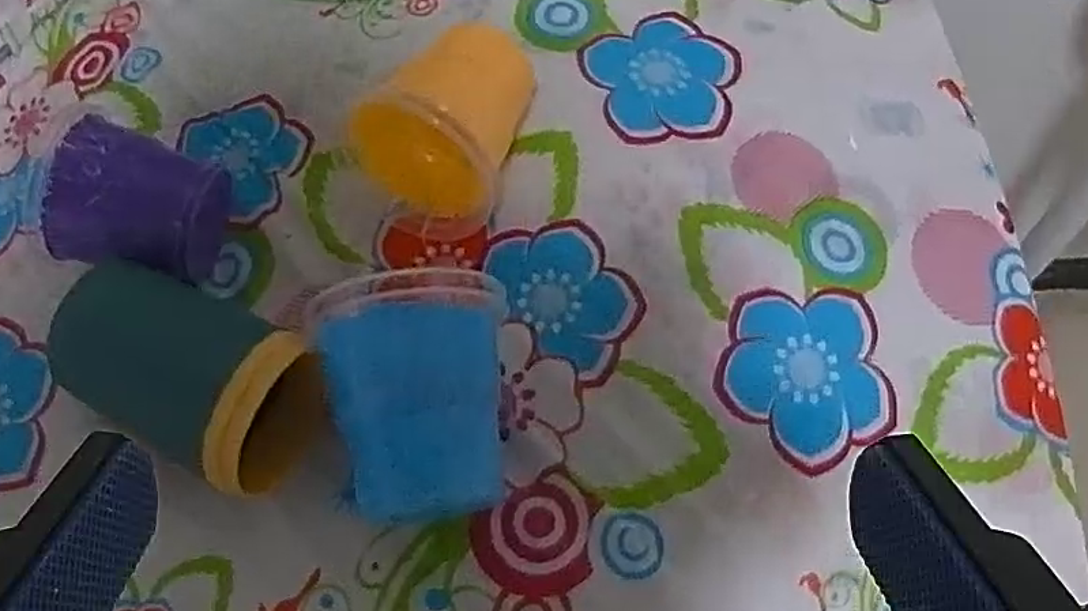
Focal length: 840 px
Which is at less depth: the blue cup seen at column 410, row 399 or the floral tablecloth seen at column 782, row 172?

the blue cup

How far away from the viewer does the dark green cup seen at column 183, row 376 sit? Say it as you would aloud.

eleven inches

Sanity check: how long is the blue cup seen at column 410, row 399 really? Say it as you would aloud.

three inches

